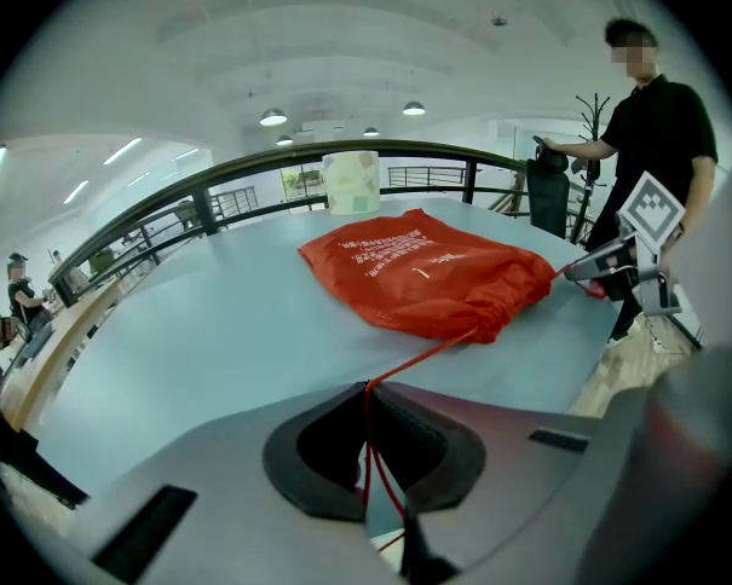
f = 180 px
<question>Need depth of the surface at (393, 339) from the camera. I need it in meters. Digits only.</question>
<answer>0.152</answer>
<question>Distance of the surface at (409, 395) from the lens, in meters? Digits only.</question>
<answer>0.083</answer>
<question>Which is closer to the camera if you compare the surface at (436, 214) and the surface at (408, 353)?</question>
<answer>surface at (408, 353)</answer>
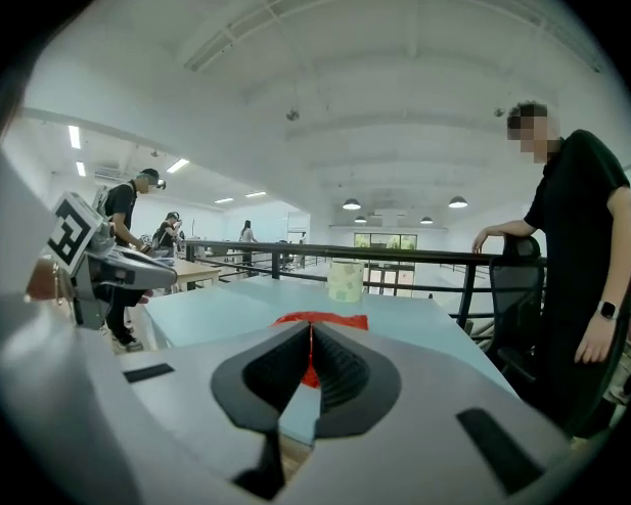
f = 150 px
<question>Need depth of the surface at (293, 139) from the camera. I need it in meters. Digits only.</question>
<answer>3.239</answer>
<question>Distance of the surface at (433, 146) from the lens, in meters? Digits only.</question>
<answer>2.763</answer>
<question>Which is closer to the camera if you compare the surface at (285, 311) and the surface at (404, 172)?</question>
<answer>surface at (285, 311)</answer>
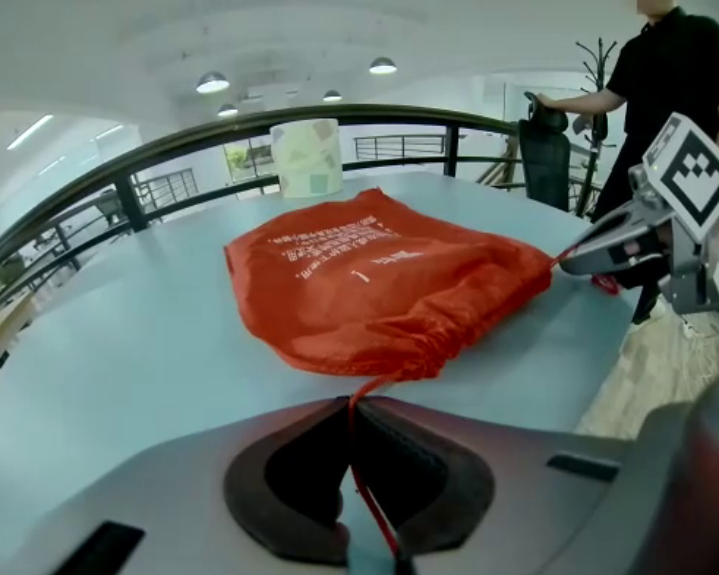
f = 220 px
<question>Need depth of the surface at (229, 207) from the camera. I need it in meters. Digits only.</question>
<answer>0.551</answer>
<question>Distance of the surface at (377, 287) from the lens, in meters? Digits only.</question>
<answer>0.162</answer>
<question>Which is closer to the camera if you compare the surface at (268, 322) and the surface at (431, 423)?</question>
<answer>surface at (431, 423)</answer>
